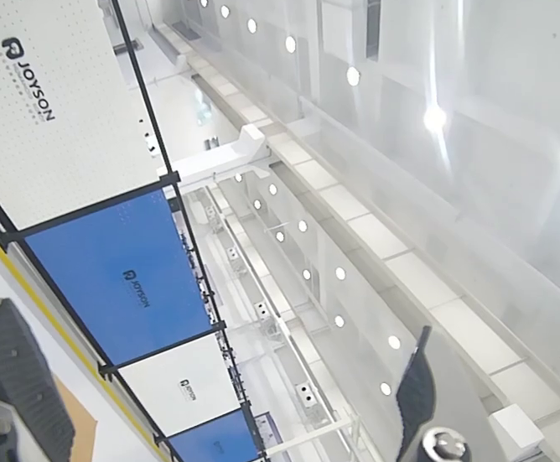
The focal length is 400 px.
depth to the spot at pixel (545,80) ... 7.75m.
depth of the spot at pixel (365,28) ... 10.63m.
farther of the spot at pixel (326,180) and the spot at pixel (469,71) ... The spot at pixel (326,180).
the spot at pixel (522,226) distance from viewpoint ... 8.74m.
